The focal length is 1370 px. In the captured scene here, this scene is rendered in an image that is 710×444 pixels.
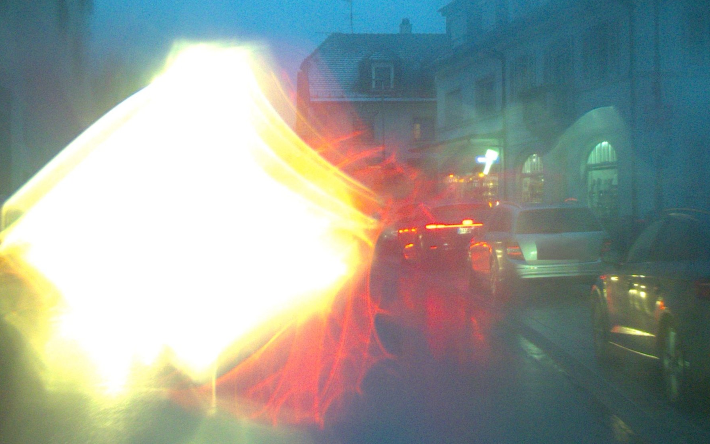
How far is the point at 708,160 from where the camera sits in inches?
1461

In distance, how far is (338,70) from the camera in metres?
71.1

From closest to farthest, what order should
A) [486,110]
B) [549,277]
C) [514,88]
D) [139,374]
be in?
[549,277]
[514,88]
[486,110]
[139,374]

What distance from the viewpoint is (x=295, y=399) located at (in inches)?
405

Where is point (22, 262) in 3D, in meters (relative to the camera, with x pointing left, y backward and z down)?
(7.56, -31.16, 0.91)

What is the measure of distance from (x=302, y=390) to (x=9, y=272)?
18.9 metres

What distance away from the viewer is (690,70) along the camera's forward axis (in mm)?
37115

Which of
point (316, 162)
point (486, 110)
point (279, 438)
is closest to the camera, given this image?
point (279, 438)

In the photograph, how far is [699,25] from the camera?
37108 mm

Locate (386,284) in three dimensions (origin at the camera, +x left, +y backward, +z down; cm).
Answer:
(-86, -3800, 172)

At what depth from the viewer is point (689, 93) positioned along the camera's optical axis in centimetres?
3713

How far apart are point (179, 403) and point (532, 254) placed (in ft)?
33.9

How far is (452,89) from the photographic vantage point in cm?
5828

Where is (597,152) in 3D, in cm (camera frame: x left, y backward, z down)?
(-731, -4130, -208)

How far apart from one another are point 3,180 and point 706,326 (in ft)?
80.3

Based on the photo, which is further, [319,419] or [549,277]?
[549,277]

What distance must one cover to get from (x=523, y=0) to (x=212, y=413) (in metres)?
40.7

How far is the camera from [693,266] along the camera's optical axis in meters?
9.43

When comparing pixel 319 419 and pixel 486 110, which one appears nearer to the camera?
pixel 319 419

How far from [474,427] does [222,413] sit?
185 centimetres

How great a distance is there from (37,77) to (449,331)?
11033 mm

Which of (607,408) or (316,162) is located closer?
(607,408)

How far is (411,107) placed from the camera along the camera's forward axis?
69887 millimetres
